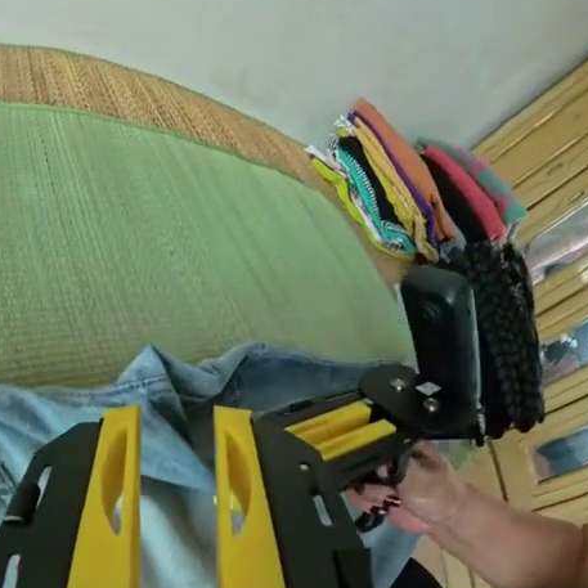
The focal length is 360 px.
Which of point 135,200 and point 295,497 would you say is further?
point 135,200

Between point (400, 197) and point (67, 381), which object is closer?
point (67, 381)

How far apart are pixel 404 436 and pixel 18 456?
226 mm

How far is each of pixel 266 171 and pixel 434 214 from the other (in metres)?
0.471

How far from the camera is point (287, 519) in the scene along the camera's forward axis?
0.242 ft

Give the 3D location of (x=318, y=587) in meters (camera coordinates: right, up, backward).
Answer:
(0.009, -0.057, -0.058)

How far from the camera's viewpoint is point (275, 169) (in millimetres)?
849

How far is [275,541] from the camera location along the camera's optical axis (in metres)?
0.067

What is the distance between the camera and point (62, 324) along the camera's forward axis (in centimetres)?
26.5

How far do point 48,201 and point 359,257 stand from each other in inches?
26.12

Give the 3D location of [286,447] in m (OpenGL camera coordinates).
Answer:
(-0.001, -0.043, -0.099)

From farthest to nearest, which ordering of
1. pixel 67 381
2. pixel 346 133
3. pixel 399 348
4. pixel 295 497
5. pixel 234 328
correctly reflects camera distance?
pixel 346 133, pixel 399 348, pixel 234 328, pixel 67 381, pixel 295 497

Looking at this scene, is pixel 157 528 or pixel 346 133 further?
pixel 346 133

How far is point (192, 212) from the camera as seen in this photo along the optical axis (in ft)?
1.640

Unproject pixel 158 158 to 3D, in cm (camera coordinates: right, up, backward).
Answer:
(-18.8, 21.8, -53.1)

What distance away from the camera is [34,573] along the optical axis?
0.042 metres

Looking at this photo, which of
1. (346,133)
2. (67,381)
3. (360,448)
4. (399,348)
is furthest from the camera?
(346,133)

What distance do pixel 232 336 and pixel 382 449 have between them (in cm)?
26.1

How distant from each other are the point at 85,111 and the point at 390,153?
30.17 inches

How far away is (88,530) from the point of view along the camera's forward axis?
0.184ft

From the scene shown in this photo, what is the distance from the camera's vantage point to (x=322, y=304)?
1.951 feet

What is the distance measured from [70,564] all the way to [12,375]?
0.756 ft

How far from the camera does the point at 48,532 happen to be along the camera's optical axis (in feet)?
0.172
